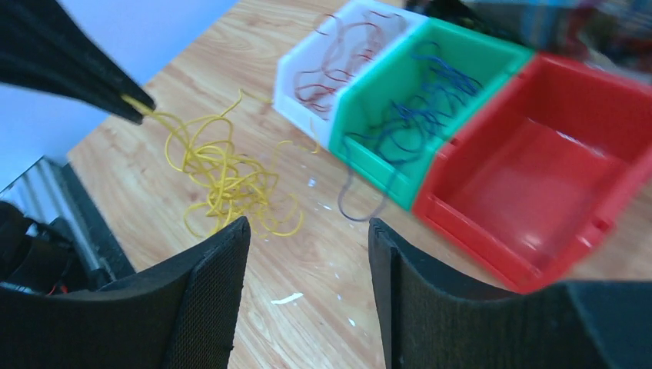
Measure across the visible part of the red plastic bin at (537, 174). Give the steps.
Real size ≈ 18.0 cm
Opposite edges: (473, 257), (613, 76)
Apparent size = √((613 − 473)² + (257 − 76)²) = 229 px
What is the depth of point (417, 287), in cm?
7.5
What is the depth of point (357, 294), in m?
0.32
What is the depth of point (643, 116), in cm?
25.7
